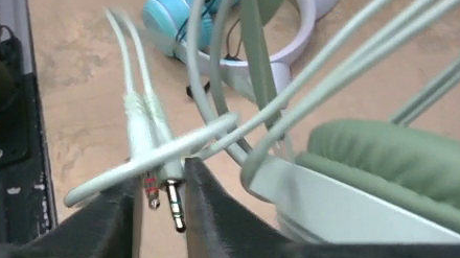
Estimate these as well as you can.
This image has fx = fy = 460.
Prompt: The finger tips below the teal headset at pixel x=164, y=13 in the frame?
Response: yes

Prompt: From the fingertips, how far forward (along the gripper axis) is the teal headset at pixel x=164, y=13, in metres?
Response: approximately 0.303 metres

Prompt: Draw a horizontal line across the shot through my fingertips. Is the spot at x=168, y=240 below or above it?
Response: below

